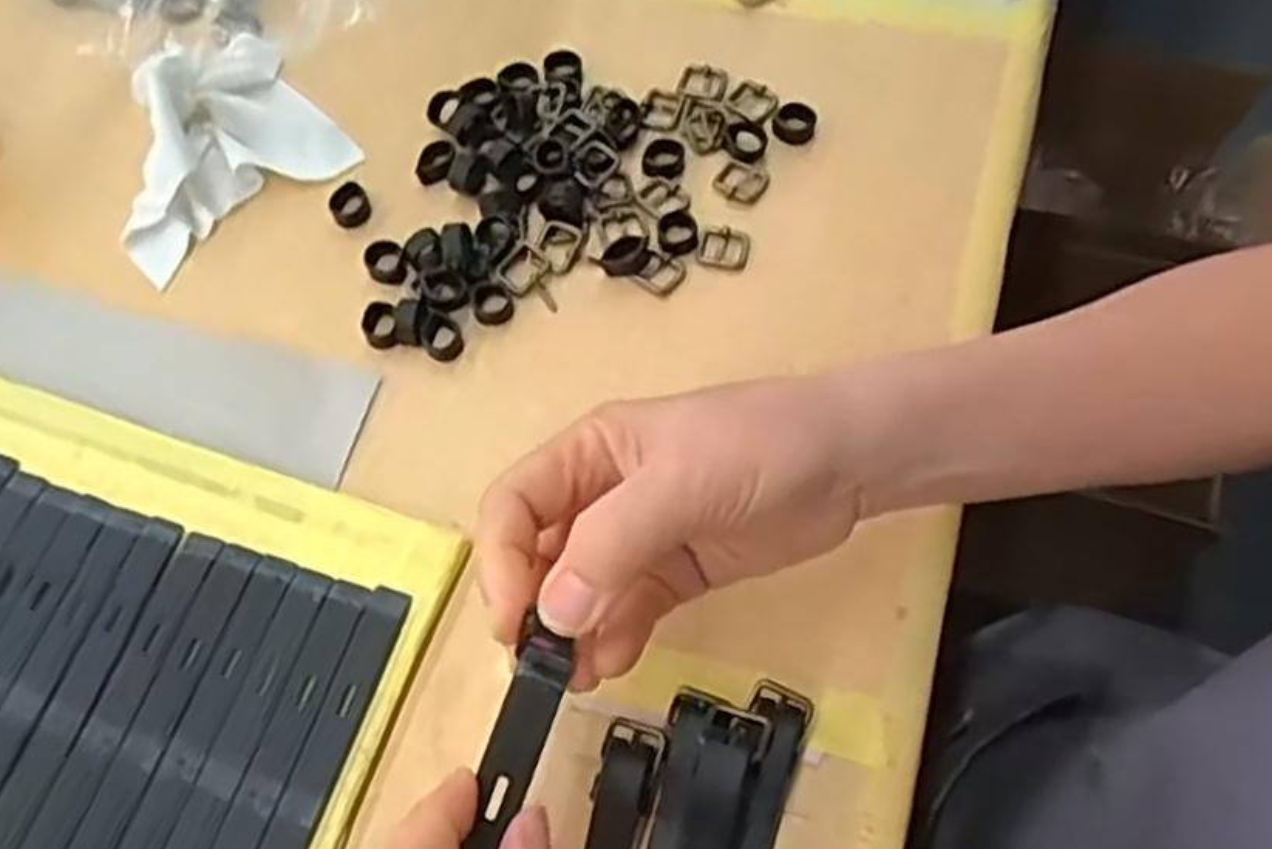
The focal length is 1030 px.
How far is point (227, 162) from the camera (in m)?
0.451
